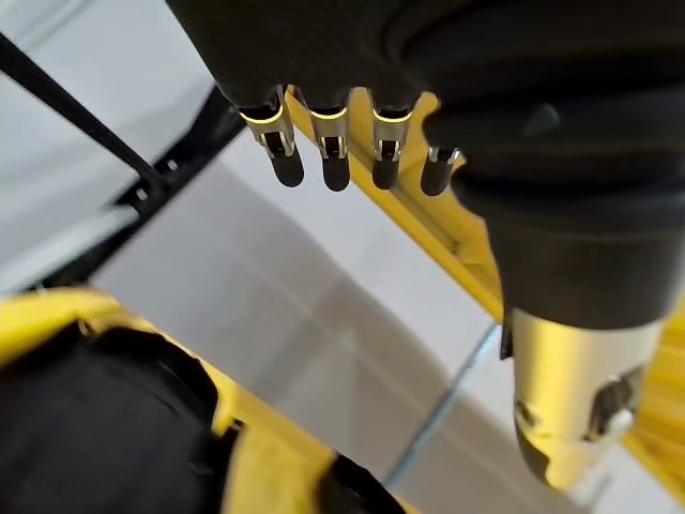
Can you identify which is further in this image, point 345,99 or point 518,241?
point 345,99

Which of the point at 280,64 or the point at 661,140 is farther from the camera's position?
the point at 280,64

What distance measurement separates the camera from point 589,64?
4.5cm

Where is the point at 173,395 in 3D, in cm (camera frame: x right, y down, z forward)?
(-13.7, 9.3, 26.2)

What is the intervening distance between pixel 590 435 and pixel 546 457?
0.046 ft

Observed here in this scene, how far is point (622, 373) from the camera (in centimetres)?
6.7

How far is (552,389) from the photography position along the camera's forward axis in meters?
0.07

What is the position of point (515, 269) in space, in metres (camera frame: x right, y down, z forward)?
(0.033, -0.001, 0.067)

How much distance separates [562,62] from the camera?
0.05 meters

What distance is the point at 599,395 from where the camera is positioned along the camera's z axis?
7.0 centimetres

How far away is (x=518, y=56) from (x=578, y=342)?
5.2cm

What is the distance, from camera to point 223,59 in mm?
74

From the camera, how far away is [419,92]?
0.278 ft

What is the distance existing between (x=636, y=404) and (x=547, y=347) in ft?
0.08

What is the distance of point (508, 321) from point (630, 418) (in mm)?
33

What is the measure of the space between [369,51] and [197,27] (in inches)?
1.39

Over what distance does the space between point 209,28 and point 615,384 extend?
4.29 inches

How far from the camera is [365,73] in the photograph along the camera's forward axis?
0.07m

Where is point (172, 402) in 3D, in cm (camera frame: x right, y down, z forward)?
(-13.6, 9.7, 25.8)

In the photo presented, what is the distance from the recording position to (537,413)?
0.263 feet

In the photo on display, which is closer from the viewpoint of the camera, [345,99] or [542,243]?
[542,243]
